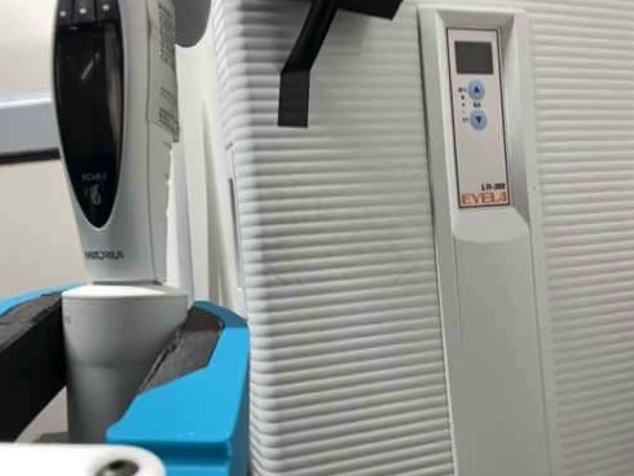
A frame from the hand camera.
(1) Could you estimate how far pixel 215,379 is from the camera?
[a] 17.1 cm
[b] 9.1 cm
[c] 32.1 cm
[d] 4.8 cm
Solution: [b] 9.1 cm
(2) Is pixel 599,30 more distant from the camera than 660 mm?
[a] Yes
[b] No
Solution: [b] No
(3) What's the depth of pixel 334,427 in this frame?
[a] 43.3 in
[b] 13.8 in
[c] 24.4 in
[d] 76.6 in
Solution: [b] 13.8 in
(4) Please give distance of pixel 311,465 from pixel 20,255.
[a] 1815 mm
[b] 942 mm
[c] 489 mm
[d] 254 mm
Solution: [b] 942 mm
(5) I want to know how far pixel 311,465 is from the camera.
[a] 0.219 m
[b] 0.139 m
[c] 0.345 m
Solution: [c] 0.345 m
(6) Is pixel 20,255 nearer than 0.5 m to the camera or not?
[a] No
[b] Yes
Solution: [a] No
